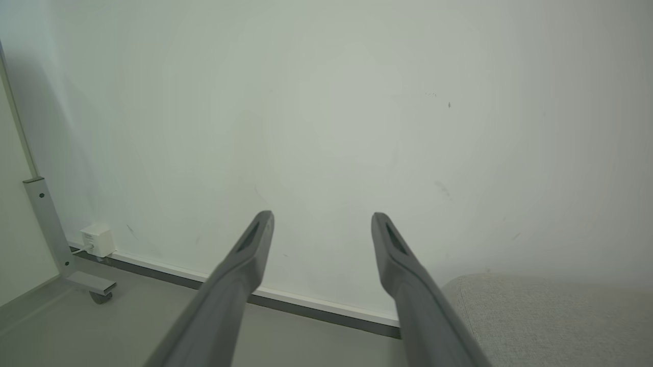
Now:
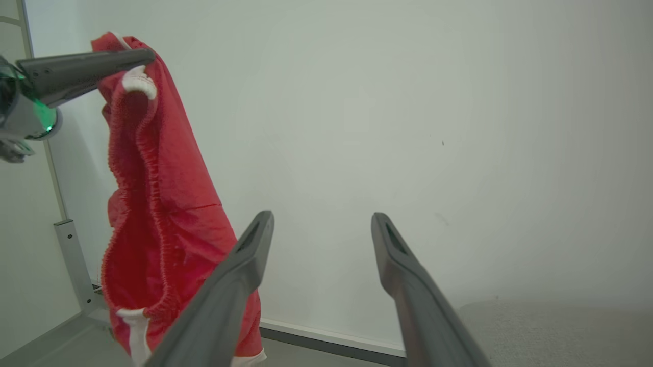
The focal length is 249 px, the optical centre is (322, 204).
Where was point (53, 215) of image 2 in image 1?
[23, 172]
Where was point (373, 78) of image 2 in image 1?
[379, 26]
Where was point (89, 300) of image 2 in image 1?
[67, 263]
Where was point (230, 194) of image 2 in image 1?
[216, 154]
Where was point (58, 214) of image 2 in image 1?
[28, 171]
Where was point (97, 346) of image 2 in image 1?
[77, 310]
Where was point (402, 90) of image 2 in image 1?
[411, 41]
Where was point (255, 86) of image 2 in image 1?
[243, 30]
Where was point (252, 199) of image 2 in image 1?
[240, 160]
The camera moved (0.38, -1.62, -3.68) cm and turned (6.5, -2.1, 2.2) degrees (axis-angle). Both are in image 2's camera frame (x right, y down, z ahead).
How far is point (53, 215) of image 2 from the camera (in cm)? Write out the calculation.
Same point in image 1: (23, 172)
Lens distortion: too large to triangulate
Depth: about 69.1 cm
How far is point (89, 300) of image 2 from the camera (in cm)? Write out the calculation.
Same point in image 1: (67, 263)
Lens distortion: too large to triangulate
Depth: about 77.4 cm
